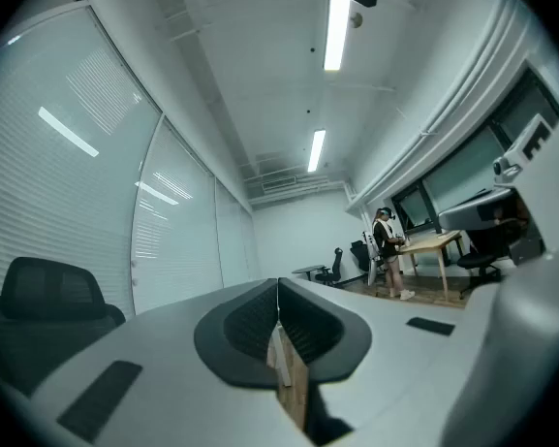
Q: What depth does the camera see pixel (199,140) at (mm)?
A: 1428 mm
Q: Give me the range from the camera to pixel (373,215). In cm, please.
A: 343.1 cm
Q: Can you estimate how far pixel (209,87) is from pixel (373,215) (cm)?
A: 432.0 cm
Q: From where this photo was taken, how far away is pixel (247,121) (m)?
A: 2.038 m
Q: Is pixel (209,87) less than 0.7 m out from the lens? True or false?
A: false
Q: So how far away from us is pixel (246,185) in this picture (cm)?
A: 372.2 cm
